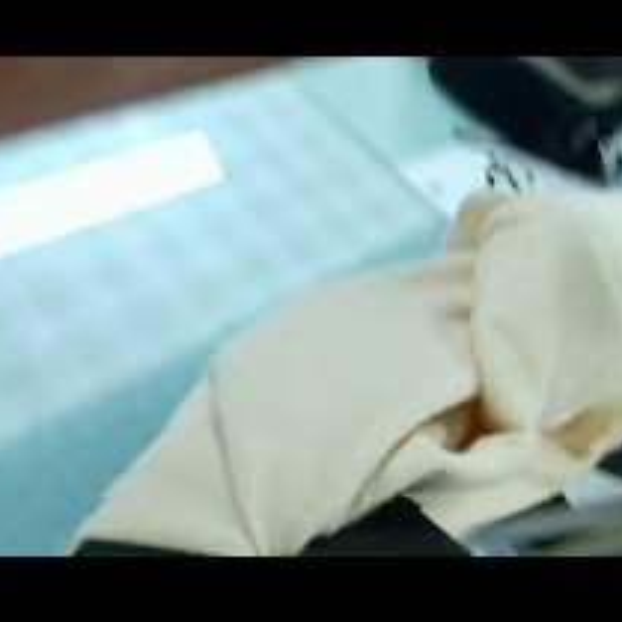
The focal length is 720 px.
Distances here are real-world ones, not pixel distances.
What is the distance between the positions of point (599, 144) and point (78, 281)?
2.948ft

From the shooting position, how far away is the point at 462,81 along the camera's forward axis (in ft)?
3.86

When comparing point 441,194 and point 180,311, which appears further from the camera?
point 441,194

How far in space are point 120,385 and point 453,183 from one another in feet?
1.96

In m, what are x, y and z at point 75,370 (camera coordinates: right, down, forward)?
(-0.229, 0.058, 0.688)

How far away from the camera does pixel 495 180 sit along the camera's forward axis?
43.10 inches

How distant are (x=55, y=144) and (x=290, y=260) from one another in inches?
12.33

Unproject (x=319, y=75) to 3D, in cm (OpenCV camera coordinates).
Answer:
(1.3, -35.7, 108.9)

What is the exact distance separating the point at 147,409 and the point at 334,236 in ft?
1.17

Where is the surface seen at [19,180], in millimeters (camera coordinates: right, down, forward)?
(-329, -148, 796)

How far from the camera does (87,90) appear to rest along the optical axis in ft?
2.98

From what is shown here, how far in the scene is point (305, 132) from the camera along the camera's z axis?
100.7cm

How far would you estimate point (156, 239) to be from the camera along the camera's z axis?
81.6 cm

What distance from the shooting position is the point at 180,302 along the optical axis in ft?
2.55

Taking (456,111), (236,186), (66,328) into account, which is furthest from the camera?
(456,111)

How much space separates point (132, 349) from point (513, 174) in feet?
2.23

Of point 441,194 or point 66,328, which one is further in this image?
point 441,194

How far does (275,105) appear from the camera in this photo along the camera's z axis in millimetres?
1015

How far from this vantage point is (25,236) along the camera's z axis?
0.75 metres

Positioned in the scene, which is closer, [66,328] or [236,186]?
[66,328]

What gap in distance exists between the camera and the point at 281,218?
908 mm

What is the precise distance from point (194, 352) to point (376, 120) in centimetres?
51.6

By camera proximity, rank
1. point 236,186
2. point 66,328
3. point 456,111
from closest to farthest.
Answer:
point 66,328
point 236,186
point 456,111
